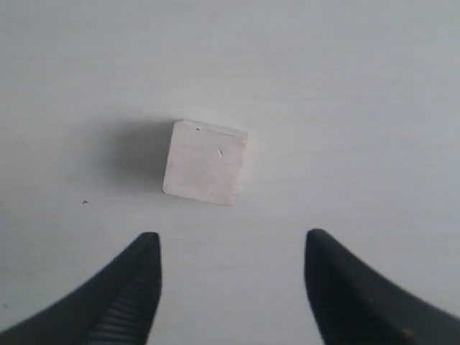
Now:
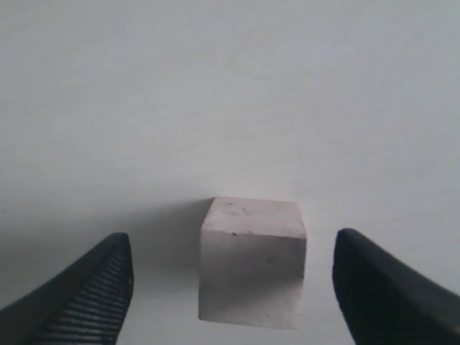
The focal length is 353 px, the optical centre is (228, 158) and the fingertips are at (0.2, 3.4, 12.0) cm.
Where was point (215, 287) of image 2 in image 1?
[178, 168]
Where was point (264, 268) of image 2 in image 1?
[215, 158]
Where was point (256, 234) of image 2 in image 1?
[213, 131]
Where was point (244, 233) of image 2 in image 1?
[204, 129]
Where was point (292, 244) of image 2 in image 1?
[237, 141]
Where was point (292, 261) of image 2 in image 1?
[235, 154]
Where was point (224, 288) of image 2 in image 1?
[184, 170]
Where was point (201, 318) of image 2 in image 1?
[164, 191]
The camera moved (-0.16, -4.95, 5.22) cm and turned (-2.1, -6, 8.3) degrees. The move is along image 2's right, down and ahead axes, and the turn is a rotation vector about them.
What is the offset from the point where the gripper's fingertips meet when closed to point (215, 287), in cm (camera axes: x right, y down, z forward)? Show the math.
Same point in image 1: (178, 168)
Lens distortion: small
Without the rotation = (178, 168) rotated by (2.1, 6, -8.3) degrees = (216, 159)
Parallax in y = 159 - 287 = -128 px
Pixels from centre = 159 - 158 = 1 px
Depth = (focal length × move down - pixels from centre × move ahead) / parallax = (353 × (-4.95) - 1 × 5.22) / (-128) = (-1747.35 - 5.22) / (-128) = -1752.57 / (-128) = 13.7 cm
Right of the camera = (x - centre x) × depth / focal length = (215 - 228) × 13.7 / 353 = -0.5 cm
Down from the camera = (y - centre y) × depth / focal length = (287 - 158) × 13.7 / 353 = 5.0 cm
From the fingertips = (right, down, depth) - fingertips = (-0.5, 5.0, 13.7) - (0.2, 3.4, 12.0) = (-0.7, 1.6, 1.7) cm
Between the fingers? no
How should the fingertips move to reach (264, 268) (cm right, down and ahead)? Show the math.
Same point in image 1: (215, 158)
Lens distortion: small
Without the rotation = (215, 158) rotated by (2.1, 6, -8.3) degrees = (251, 144)
Parallax in y = 144 - 268 = -124 px
Pixels from centre = 144 - 158 = -14 px
Depth = (focal length × move down - pixels from centre × move ahead) / parallax = (353 × (-4.95) - (-14) × 5.22) / (-124) = (-1747.35 - (-73.08)) / (-124) = -1674.27 / (-124) = 13.5 cm
Right of the camera = (x - centre x) × depth / focal length = (264 - 228) × 13.5 / 353 = 1.4 cm
Down from the camera = (y - centre y) × depth / focal length = (268 - 158) × 13.5 / 353 = 4.2 cm
From the fingertips = (right, down, depth) - fingertips = (1.4, 4.2, 13.5) - (0.2, 3.4, 12.0) = (1.2, 0.8, 1.5) cm
Between the fingers? maybe
